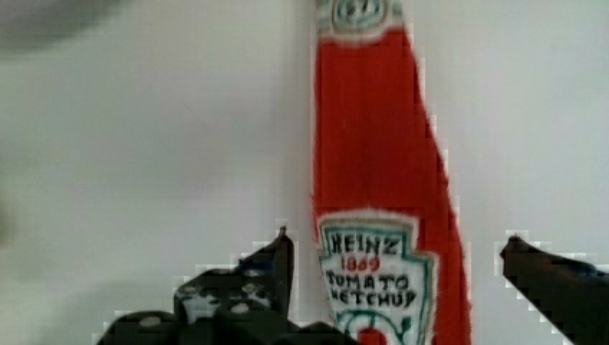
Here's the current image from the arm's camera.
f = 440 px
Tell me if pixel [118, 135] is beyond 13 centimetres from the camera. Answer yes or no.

yes

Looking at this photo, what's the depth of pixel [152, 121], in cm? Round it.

Close to 20 centimetres.

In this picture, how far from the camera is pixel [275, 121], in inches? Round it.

I'd say 8 inches.

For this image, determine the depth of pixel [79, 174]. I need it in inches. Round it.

I'd say 8 inches.

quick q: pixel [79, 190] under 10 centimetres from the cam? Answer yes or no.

no

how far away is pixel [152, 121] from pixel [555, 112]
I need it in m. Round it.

Around 0.19 metres.

